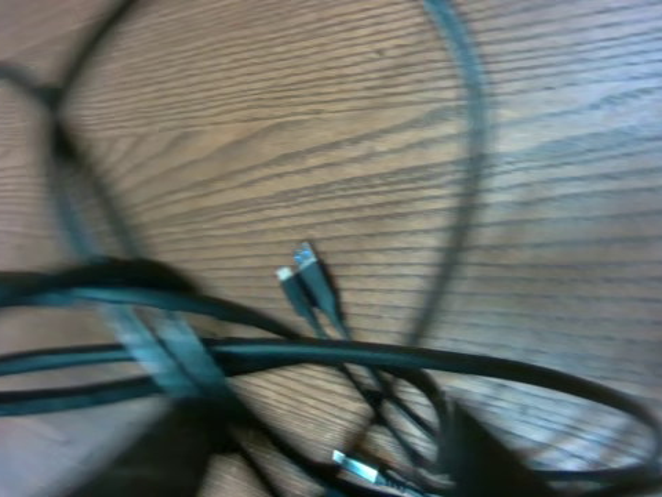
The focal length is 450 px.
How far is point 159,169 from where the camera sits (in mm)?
324

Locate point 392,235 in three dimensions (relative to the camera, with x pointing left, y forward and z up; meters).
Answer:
(-0.032, 0.234, 0.007)

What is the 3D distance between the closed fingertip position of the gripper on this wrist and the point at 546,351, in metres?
0.144

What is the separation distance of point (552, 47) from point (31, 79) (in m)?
0.432

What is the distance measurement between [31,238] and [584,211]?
0.476 metres

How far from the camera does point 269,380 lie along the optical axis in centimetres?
29.2

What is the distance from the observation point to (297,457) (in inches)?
11.34

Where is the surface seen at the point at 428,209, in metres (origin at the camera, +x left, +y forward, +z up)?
(-0.048, 0.222, 0.019)

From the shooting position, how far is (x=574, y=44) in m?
0.181

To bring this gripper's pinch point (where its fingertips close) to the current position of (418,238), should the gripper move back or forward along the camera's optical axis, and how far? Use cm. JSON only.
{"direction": "forward", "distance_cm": 13.1}

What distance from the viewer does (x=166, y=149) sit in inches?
12.50

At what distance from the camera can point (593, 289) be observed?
0.617 ft

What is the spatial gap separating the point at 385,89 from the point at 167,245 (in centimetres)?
19.7

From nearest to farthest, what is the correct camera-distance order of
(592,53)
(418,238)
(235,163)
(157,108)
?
1. (592,53)
2. (418,238)
3. (235,163)
4. (157,108)

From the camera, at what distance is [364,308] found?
9.76 inches

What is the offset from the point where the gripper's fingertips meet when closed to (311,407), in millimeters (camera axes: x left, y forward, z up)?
(12, 182, -64)

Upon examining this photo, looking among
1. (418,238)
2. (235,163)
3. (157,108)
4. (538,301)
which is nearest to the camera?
(538,301)

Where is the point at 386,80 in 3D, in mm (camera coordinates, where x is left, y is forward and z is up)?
(-28, 225, 84)

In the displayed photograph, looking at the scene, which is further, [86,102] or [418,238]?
[86,102]

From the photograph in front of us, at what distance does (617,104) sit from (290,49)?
0.166m

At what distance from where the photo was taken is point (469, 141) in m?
0.207

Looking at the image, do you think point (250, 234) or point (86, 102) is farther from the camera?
point (86, 102)

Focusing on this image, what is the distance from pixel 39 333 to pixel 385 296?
15.42 inches

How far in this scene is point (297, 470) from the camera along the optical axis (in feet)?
0.946

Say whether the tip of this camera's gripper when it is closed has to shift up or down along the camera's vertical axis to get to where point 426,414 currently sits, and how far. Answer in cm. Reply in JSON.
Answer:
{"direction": "down", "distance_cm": 5.4}

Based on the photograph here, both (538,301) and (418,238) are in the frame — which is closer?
(538,301)
